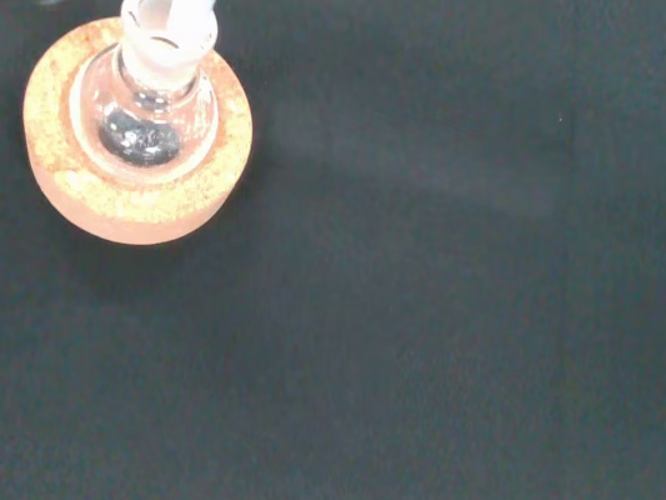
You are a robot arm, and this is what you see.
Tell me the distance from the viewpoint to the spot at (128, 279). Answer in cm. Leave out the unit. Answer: 28.6
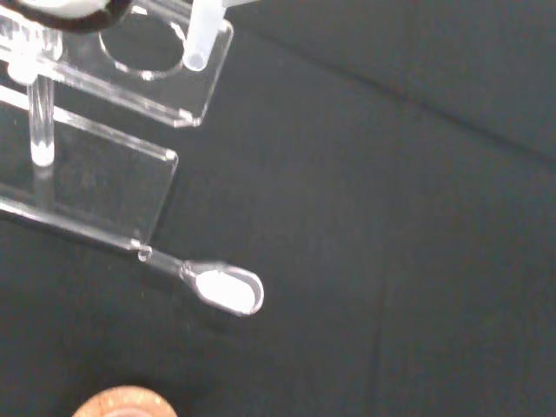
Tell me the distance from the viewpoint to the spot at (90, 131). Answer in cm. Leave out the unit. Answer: 45.4
